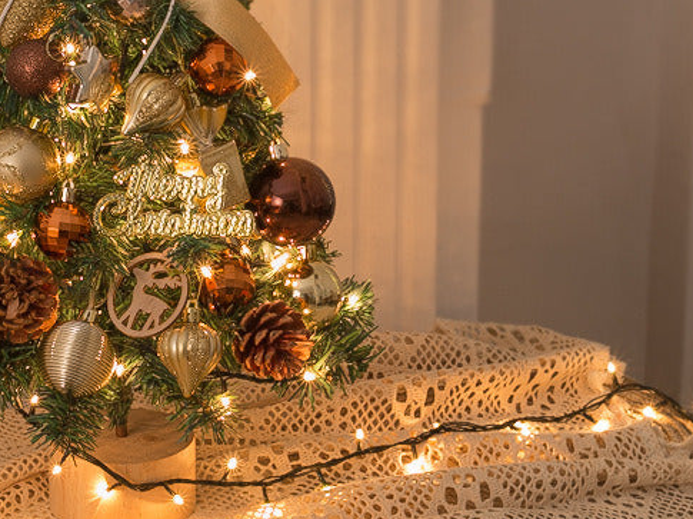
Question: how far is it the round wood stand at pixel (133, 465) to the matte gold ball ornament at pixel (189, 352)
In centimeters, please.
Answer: 13.1 centimeters

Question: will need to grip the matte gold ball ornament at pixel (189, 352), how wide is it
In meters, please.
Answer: 0.037 meters

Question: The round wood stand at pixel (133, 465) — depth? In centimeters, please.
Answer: 152.1 centimeters

